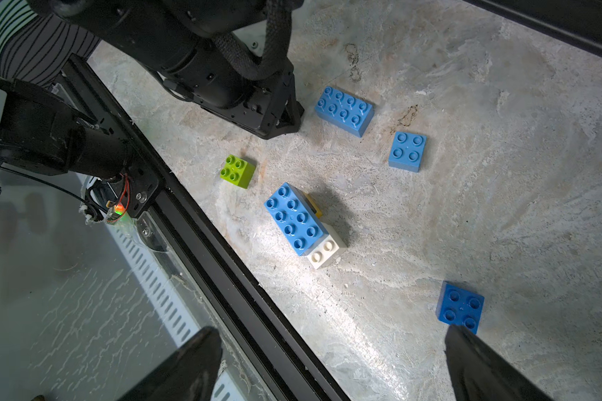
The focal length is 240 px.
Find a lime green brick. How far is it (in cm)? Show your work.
Position in the image: (238, 170)
Edge pixels: (224, 165), (251, 178)
Size in the image = sqrt((251 - 224)^2 + (178 - 165)^2) = 30 px
True size: about 3.6 cm
Depth = focal length * true size / size in the image = 240 * 3.6 / 30 = 28.8 cm
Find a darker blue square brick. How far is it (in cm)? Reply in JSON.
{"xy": [460, 308], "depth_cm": 21.0}
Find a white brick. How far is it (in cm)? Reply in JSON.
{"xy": [324, 253], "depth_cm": 23.0}
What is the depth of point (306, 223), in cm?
22.1
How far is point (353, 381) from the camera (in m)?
0.244
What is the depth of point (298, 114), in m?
0.280
